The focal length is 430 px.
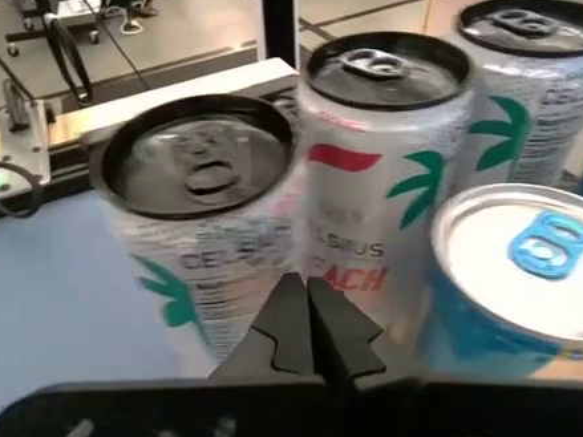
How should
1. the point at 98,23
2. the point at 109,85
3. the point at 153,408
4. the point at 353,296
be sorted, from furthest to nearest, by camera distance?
1. the point at 98,23
2. the point at 109,85
3. the point at 353,296
4. the point at 153,408

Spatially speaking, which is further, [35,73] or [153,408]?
[35,73]

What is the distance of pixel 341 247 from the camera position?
0.16 metres

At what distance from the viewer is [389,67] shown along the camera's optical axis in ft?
0.46

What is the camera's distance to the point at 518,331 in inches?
3.75

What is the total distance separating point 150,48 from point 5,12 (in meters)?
1.49

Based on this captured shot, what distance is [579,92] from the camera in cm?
14.8

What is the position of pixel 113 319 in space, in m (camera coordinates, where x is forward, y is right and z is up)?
(0.310, -0.133, -0.075)

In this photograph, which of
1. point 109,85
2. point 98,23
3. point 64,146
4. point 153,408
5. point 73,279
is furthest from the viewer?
point 98,23

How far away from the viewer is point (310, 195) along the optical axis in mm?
152

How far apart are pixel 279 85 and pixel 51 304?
13.77 inches

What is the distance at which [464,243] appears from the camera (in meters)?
0.11

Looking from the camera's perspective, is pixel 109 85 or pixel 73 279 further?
pixel 109 85

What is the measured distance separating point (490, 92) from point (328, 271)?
3.39 inches

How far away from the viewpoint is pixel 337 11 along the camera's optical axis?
2.84m

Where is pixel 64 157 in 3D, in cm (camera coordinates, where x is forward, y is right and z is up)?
(42.9, -23.6, 6.3)

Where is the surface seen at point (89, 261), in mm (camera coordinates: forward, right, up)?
(351, -171, -36)

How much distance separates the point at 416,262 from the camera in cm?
16.6

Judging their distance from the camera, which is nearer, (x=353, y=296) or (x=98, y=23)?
(x=353, y=296)

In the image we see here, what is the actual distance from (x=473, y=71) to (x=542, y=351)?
0.08 m

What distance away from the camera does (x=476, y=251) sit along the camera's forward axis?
0.11m

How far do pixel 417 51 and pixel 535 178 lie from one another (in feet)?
0.23
